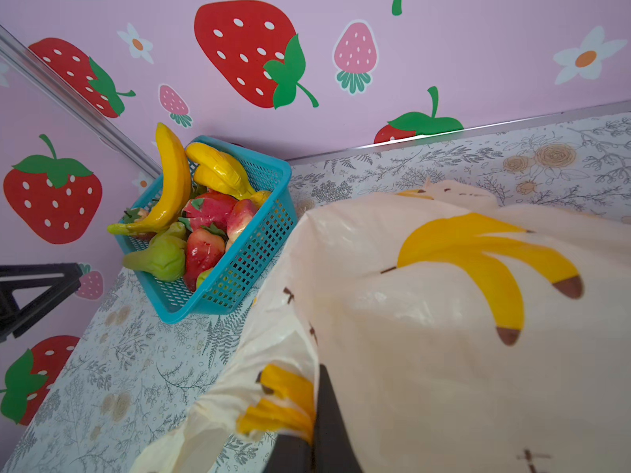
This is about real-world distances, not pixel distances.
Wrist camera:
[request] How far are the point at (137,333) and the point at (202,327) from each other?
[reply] 168 mm or so.
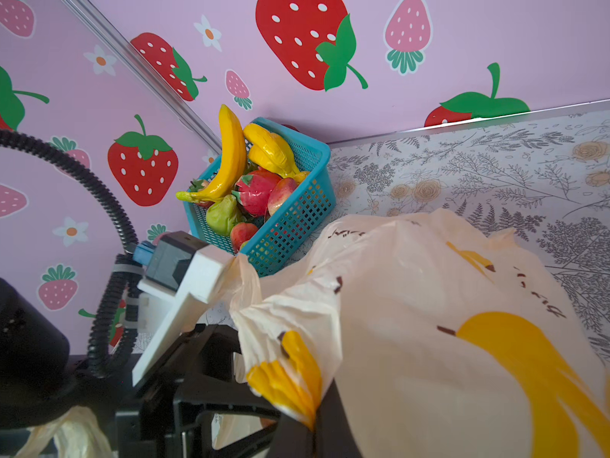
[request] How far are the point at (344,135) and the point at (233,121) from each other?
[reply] 241 mm or so.
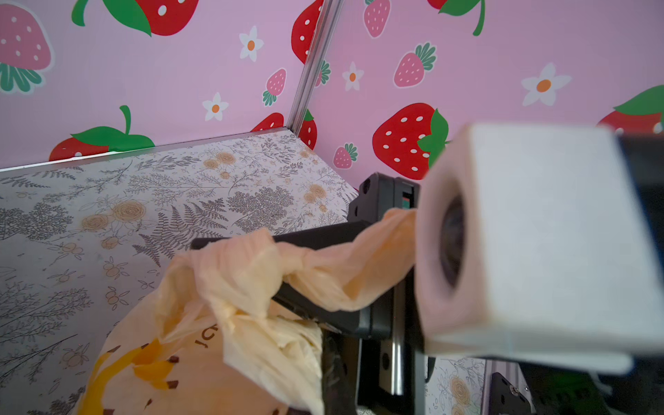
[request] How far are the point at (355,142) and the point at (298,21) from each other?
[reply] 304 mm or so.
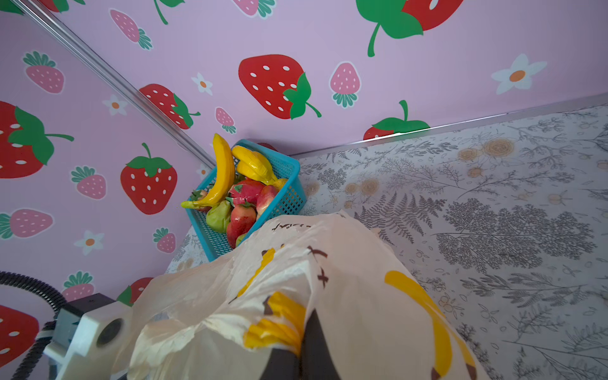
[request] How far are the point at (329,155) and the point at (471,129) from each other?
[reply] 300 mm or so.
